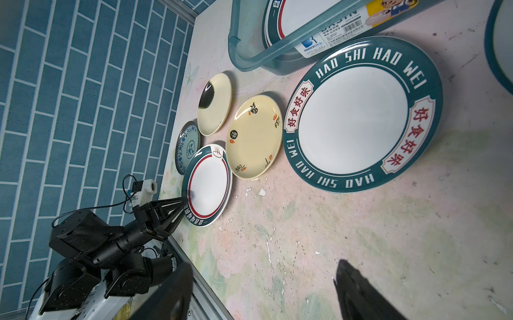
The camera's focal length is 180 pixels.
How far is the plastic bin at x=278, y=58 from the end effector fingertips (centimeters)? 25.5 cm away.
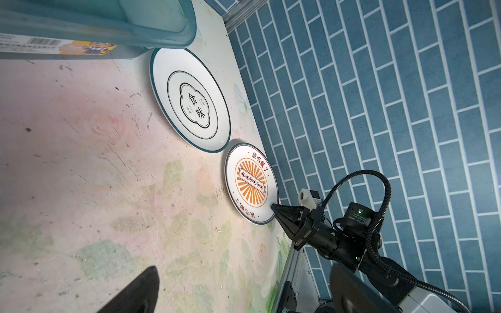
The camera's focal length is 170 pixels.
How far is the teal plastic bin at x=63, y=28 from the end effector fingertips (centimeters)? 16.8 cm away.
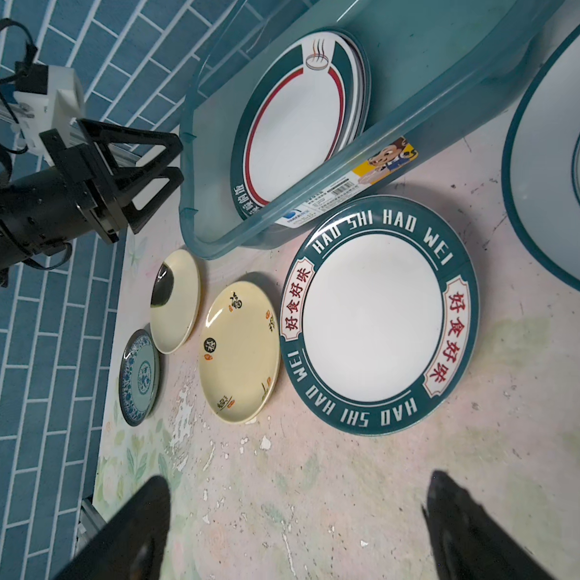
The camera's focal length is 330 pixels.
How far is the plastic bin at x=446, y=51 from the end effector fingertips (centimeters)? 32.7 cm away.
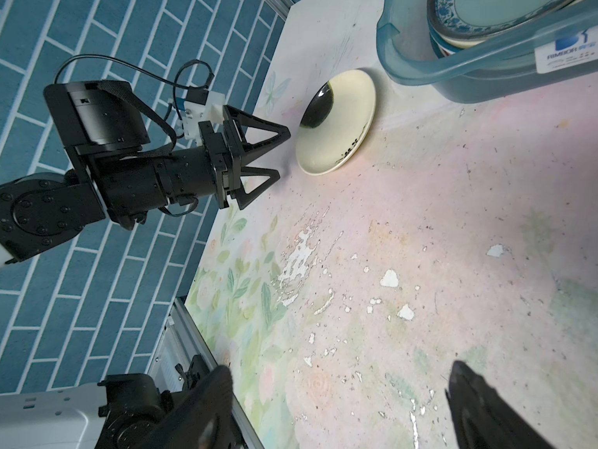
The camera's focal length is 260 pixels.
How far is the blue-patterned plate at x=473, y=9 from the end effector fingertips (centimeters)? 28.8 cm away.
